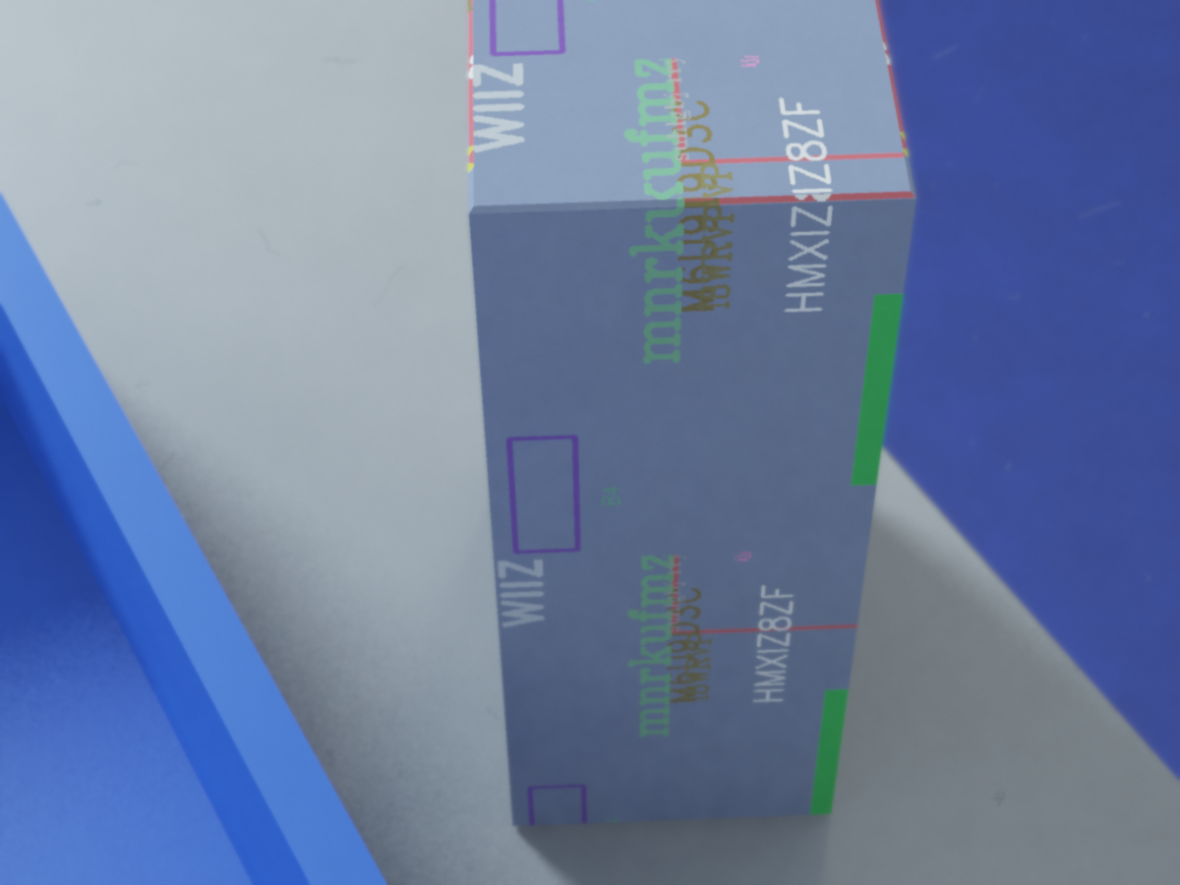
How far is the box at (681, 388) from where the picture was taken (m)?
0.349
how far away is pixel (851, 374) from the camera in this shot
Report lengths in m.
0.348
What's the range from the camera to pixel (54, 803) (m)?
0.450
